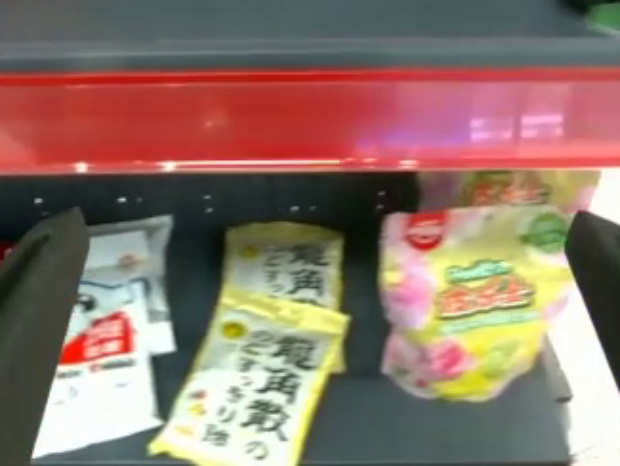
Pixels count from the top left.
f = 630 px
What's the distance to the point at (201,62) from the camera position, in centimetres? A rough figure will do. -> 25
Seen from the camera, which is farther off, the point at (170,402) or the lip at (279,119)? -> point at (170,402)
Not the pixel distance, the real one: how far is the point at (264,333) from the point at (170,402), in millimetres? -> 112
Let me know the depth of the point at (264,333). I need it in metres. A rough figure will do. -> 0.62
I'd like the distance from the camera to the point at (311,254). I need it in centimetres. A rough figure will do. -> 69
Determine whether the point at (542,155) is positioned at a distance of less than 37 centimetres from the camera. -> yes
